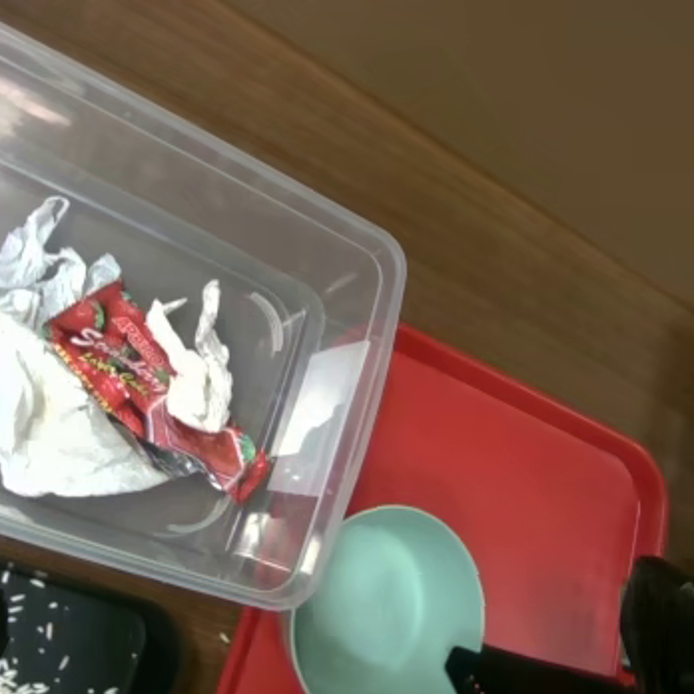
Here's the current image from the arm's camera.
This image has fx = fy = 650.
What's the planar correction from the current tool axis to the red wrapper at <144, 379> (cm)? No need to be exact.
left: 9, down: 8
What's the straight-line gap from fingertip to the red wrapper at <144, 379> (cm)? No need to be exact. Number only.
26
